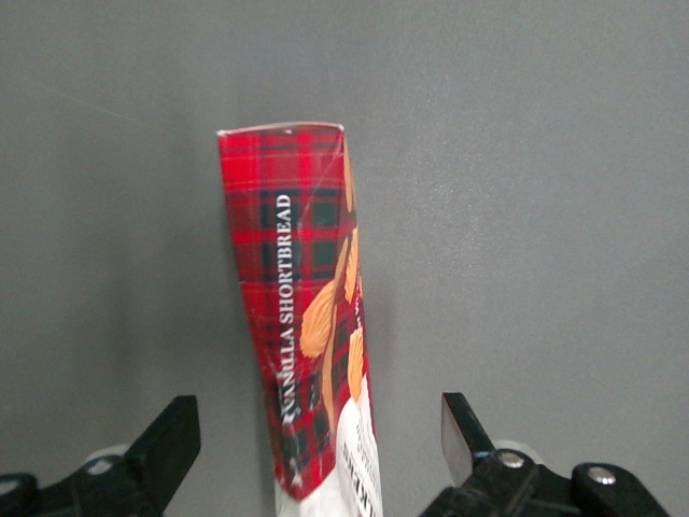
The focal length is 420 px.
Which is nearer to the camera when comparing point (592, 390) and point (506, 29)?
point (506, 29)

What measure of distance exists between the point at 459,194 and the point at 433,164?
23 millimetres

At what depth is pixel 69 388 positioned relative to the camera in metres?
0.247

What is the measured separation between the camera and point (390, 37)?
0.753ft

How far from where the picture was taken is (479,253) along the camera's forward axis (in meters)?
0.243

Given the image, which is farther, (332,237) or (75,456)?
(75,456)

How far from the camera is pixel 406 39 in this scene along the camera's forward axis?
0.754 feet

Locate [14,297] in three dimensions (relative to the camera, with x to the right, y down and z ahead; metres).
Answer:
(-0.193, 0.020, 0.241)

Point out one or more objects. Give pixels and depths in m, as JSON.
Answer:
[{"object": "box", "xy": [312, 323], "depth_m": 0.133}]

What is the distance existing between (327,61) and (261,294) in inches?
6.24

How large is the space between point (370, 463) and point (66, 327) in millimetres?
191

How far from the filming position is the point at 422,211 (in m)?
0.240

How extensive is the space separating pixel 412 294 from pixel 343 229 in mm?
105

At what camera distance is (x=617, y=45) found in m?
0.232

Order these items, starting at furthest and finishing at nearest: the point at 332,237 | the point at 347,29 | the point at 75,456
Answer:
the point at 75,456 > the point at 347,29 > the point at 332,237

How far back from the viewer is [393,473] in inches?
10.12

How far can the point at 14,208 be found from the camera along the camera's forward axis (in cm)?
23.6

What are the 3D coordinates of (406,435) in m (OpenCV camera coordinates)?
(0.036, 0.105, 0.255)
